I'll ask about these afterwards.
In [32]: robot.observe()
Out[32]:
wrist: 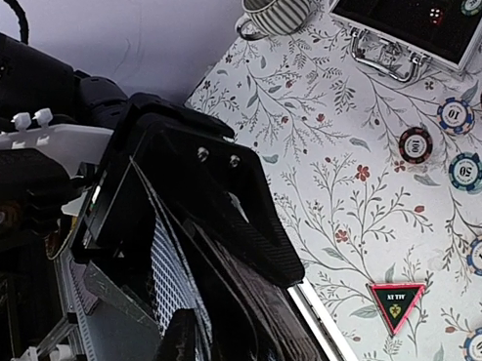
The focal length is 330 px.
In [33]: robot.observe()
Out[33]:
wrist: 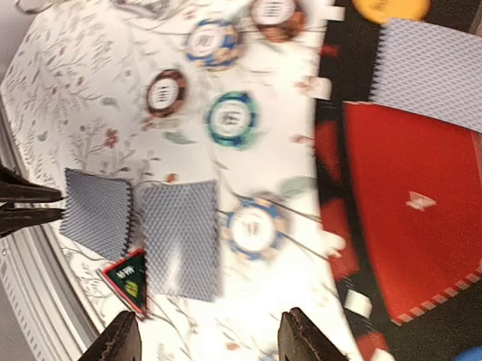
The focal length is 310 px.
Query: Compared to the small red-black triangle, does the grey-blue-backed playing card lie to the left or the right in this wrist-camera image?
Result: Right
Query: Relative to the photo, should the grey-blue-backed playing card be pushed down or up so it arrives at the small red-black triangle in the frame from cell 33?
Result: Down
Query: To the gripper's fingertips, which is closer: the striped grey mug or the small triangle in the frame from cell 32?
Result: The small triangle
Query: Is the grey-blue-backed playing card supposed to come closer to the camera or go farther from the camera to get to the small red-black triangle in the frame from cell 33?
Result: Farther
